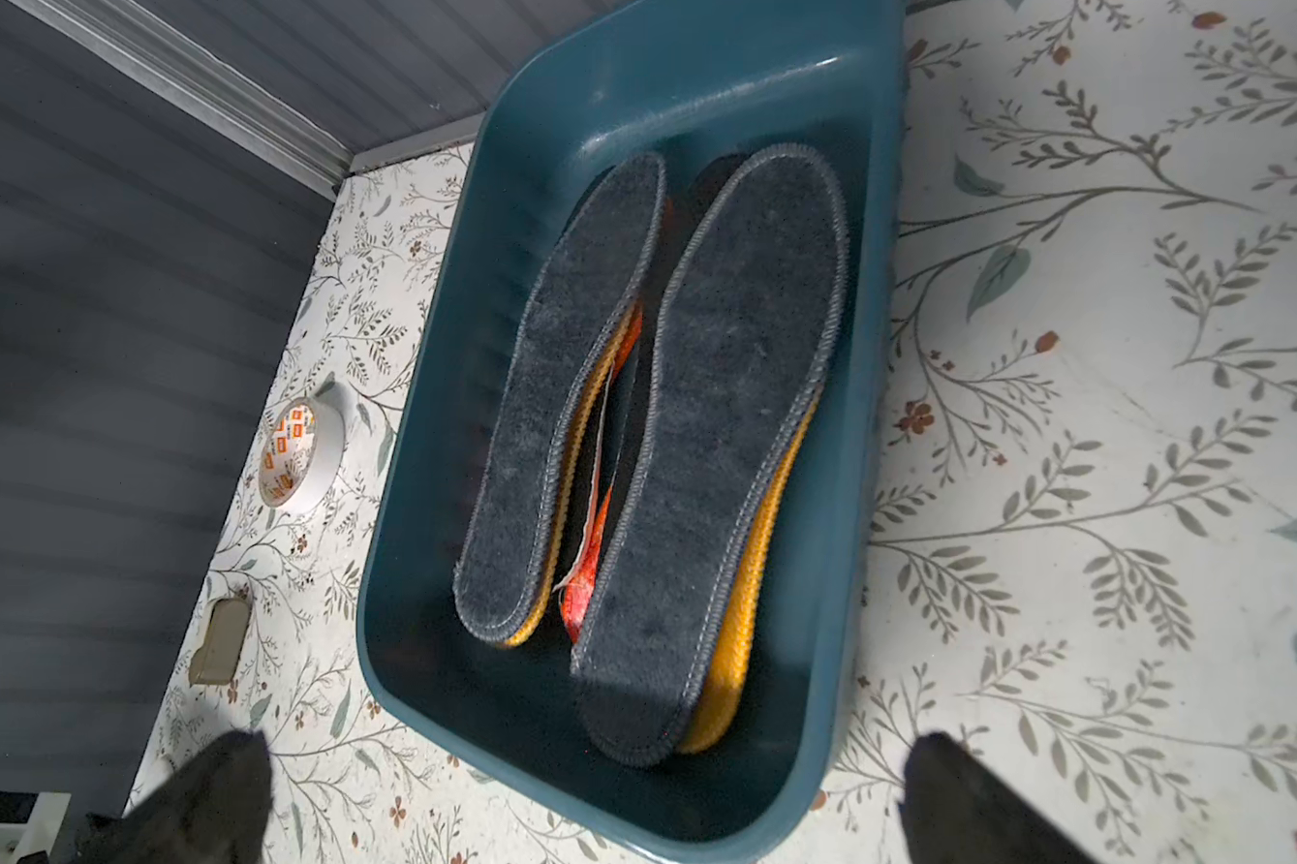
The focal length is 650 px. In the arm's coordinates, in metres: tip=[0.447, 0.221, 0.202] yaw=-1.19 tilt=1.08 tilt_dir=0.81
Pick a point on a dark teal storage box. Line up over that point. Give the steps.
Dark teal storage box: pixel (757, 52)
Going straight down, the gripper lands at: (920, 763)
Offset right in the image ≈ -0.007 m
Offset up in the image ≈ 0.303 m
Image right, in the arm's axes = (cos(yaw), sin(yaw)) = (cos(-1.19), sin(-1.19)) = (0.372, -0.928)
Image up, in the arm's axes = (-sin(yaw), cos(yaw)) = (0.928, 0.372)
Move = offset right × image right + offset up × image up = -0.007 × (0.372, -0.928) + 0.303 × (0.928, 0.372) = (0.279, 0.119) m
New position = tip + move = (0.447, 0.221) + (0.279, 0.119) = (0.726, 0.340) m
Length of the move = √(0.279² + 0.119²) = 0.303 m
Already lined up (within 0.02 m)? 0.303 ≥ 0.02, so no
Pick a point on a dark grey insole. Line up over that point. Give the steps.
Dark grey insole: pixel (757, 286)
Going straight down, the gripper lands at: (920, 763)
Offset right in the image ≈ -0.021 m
Offset up in the image ≈ 0.173 m
Image right, in the arm's axes = (cos(yaw), sin(yaw)) = (cos(-1.19), sin(-1.19)) = (0.372, -0.928)
Image up, in the arm's axes = (-sin(yaw), cos(yaw)) = (0.928, 0.372)
Move = offset right × image right + offset up × image up = -0.021 × (0.372, -0.928) + 0.173 × (0.928, 0.372) = (0.153, 0.084) m
New position = tip + move = (0.447, 0.221) + (0.153, 0.084) = (0.600, 0.305) m
Length of the move = √(0.153² + 0.084²) = 0.175 m
Already lined up (within 0.02 m)? 0.175 ≥ 0.02, so no
